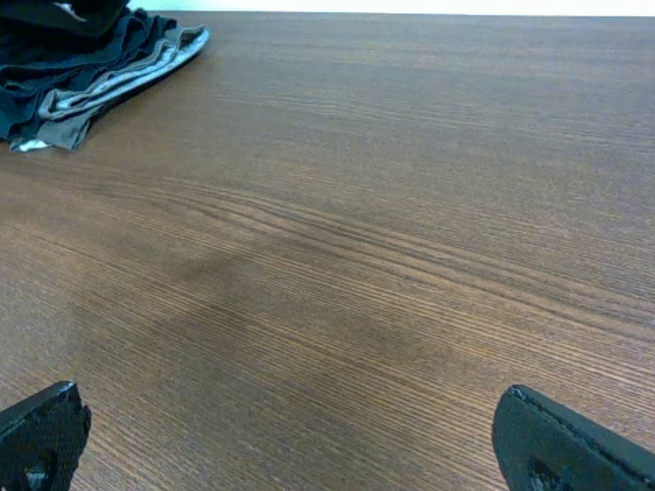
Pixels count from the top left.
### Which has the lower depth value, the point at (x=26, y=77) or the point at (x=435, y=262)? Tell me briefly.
Should be the point at (x=435, y=262).

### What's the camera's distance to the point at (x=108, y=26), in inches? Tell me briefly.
Approximately 19.1 inches.

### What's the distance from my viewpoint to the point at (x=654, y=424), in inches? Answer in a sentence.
It's 8.4 inches away.

